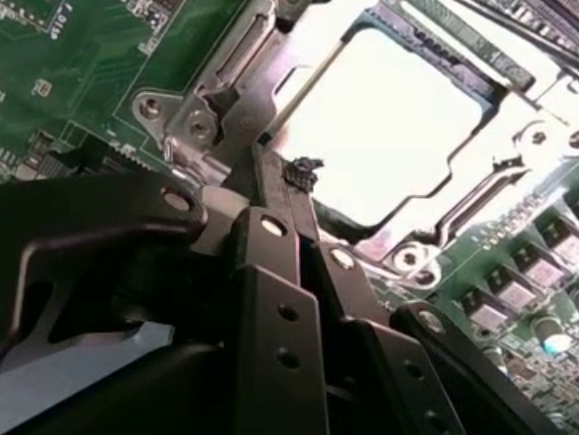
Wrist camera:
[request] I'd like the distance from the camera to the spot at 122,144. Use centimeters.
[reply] Approximately 16.5 cm
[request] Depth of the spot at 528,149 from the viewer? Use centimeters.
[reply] Approximately 16.4 cm
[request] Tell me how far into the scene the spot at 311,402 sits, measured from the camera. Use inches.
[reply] Approximately 3.0 in
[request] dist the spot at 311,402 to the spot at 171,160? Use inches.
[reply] Approximately 4.1 in
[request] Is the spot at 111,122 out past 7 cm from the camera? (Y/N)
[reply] Y
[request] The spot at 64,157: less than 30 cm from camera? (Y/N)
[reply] Y
